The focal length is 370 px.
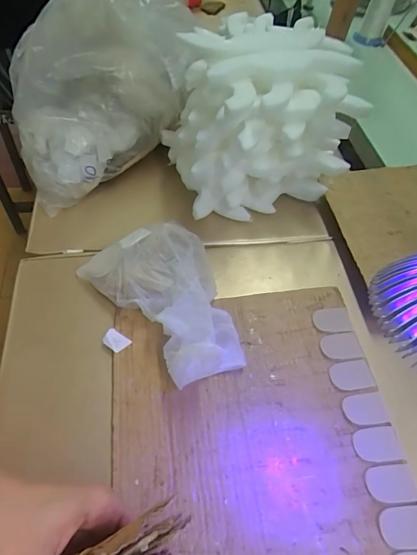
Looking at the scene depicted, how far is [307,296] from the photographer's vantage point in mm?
472

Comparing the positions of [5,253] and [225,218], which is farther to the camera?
[5,253]

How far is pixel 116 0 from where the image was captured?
44.6cm

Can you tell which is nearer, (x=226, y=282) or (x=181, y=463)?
(x=181, y=463)

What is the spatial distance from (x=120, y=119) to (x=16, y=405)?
40.6 cm

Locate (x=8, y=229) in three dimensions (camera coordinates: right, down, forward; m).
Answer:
(-0.751, -0.178, 1.366)

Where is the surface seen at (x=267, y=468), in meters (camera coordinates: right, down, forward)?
(0.057, 0.186, 0.348)

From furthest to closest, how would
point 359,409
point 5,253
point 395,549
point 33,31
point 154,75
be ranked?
point 5,253
point 154,75
point 33,31
point 359,409
point 395,549

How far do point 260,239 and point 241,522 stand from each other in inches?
14.17

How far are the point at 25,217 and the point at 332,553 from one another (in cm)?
136.5

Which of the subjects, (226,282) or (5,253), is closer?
(226,282)

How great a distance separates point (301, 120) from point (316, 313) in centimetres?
24.4

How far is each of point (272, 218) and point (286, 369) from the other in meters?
0.247

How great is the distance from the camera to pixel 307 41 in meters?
0.517

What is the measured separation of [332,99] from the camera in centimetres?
45.8

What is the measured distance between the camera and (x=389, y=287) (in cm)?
19.0

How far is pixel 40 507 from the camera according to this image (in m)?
0.206

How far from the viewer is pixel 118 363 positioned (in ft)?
1.312

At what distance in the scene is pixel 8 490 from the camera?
211 millimetres

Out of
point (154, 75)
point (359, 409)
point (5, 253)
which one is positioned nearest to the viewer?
point (359, 409)

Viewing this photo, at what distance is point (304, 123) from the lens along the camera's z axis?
48.4 centimetres

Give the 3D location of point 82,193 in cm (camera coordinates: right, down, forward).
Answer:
(-18.8, -12.5, 55.0)

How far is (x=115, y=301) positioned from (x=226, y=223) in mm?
211
